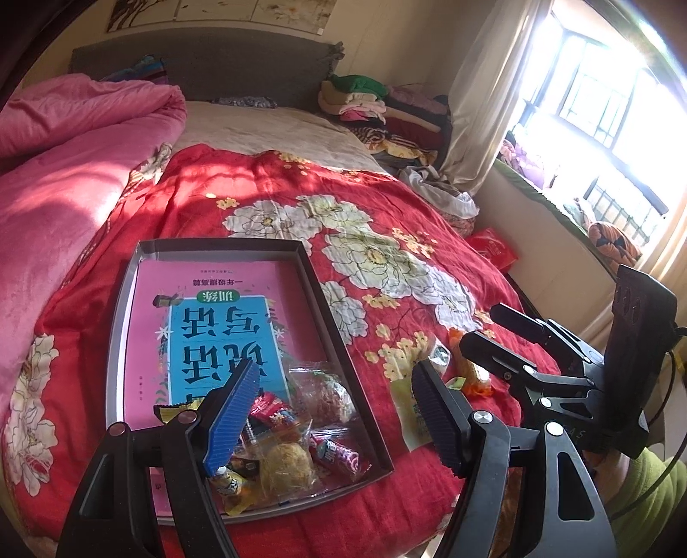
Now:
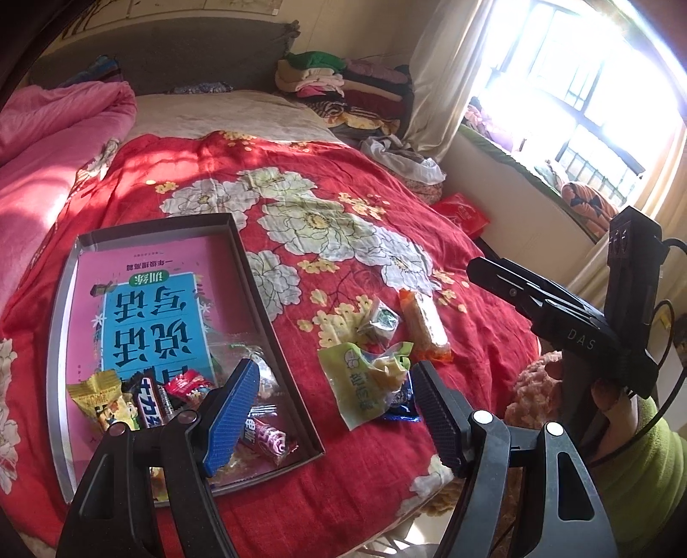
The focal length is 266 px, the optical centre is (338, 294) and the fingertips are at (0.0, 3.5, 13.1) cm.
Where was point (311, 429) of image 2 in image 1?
[383, 450]
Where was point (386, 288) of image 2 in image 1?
[438, 326]
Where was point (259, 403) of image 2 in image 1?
[336, 426]
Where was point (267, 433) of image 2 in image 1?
[346, 453]
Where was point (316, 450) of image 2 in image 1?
[384, 468]
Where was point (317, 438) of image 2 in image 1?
[388, 458]
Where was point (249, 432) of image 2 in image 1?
[329, 452]
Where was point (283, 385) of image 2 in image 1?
[357, 410]
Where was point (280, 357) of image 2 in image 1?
[356, 386]
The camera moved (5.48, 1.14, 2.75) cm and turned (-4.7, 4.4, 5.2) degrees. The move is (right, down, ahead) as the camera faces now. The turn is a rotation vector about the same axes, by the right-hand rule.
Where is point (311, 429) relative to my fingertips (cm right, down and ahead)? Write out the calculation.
In image 1: (383, 450)
Lens distortion: too large to triangulate
Depth by eye ≈ 18.2 cm
Right of the camera ≈ -2.0 cm
Down from the camera ≈ 10.2 cm
From the fingertips = (right, down, depth) - fingertips = (-2.0, 10.2, 18.2) - (0.0, 3.5, 13.1) = (-2.0, 6.7, 5.1) cm
Would closing now pinch that exact spot? no
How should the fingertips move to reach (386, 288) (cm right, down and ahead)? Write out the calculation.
In image 1: (438, 326)
Lens distortion: too large to triangulate
Depth by eye ≈ 34.0 cm
Right of the camera = (x - centre x) · depth / focal length = (386 - 338) · 34.0 / 266 = 6.1 cm
Down from the camera = (y - centre y) · depth / focal length = (288 - 294) · 34.0 / 266 = -0.8 cm
From the fingertips = (right, down, depth) - fingertips = (6.1, -0.8, 34.0) - (0.0, 3.5, 13.1) = (6.1, -4.3, 20.9) cm
Would closing now pinch that exact spot? no
